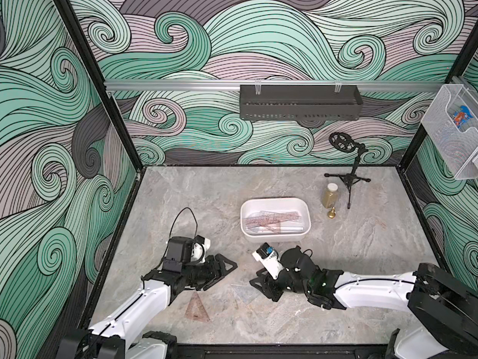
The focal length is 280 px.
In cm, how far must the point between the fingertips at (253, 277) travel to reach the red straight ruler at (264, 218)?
27.1
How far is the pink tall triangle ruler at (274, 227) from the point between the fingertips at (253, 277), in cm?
24.6
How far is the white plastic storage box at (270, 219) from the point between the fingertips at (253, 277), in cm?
26.7
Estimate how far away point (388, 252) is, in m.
0.973
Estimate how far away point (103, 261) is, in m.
1.001
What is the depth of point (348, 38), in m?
0.874
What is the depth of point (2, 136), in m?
0.609
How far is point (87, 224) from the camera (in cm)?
91.4
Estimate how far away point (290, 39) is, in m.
0.872
